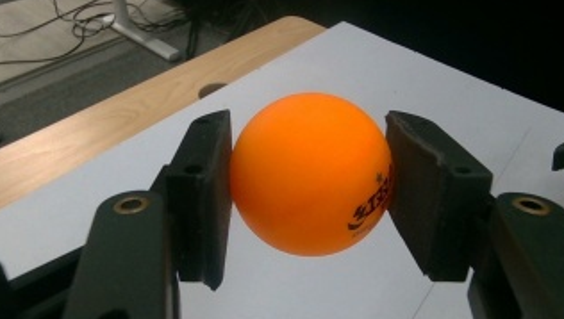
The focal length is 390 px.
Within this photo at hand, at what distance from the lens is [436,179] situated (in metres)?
0.083

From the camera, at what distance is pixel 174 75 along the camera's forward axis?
51.0 centimetres

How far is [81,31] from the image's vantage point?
194.9 cm

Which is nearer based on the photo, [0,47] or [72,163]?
[72,163]

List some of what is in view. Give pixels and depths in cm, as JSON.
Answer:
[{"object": "ball", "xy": [311, 175], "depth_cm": 8.7}]

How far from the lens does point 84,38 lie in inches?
74.59

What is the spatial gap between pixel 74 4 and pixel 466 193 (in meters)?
2.536

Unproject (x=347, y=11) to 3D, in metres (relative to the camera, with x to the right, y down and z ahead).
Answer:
(0.244, -0.553, 1.471)

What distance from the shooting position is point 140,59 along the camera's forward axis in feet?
5.906

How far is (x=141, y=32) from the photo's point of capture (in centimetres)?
190.2

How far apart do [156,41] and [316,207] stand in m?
1.945

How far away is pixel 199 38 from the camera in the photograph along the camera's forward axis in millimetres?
1969

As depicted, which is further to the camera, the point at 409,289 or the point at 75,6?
the point at 75,6

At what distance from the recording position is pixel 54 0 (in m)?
2.169

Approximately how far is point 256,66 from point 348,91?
0.469ft

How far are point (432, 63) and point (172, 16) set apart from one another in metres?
1.880

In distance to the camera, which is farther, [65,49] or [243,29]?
[65,49]

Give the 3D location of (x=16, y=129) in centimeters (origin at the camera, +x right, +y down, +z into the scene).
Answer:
(-95.6, -10.9, 139.7)
